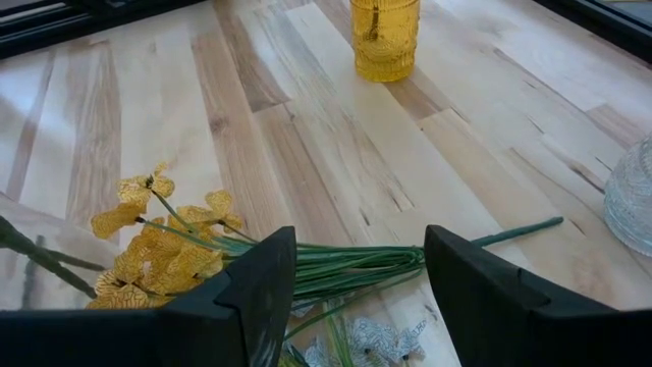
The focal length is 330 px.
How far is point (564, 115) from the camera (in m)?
0.289
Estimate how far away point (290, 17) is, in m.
0.451
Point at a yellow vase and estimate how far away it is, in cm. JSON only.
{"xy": [383, 18], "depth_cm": 29.1}
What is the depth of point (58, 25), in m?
0.484
